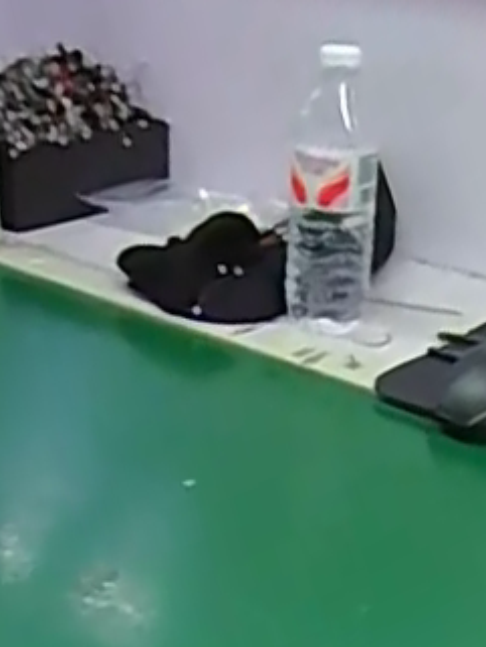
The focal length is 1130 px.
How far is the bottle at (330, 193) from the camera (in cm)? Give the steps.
Opposite edges: (325, 43), (340, 335)
Physical span ≈ 23.8 cm
Apparent span = √((340 - 325)² + (335 - 43)²) = 292 px
Depth = focal length · physical span / apparent span = 1130 · 23.8 / 292 = 92.1 cm
